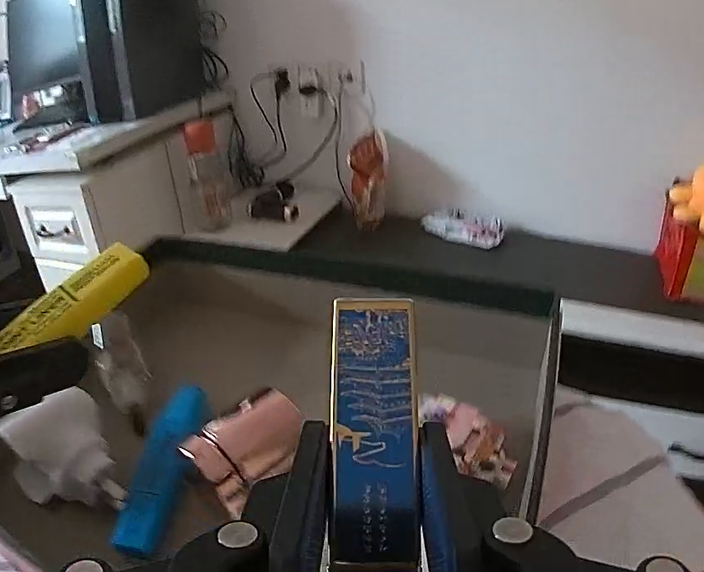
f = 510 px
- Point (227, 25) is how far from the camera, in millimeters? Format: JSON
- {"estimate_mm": 1194}
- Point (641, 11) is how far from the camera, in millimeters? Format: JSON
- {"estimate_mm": 830}
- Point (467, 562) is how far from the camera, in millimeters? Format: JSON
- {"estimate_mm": 69}
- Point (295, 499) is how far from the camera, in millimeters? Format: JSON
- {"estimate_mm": 85}
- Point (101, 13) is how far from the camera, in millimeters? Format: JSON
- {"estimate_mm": 912}
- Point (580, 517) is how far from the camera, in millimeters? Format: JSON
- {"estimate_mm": 199}
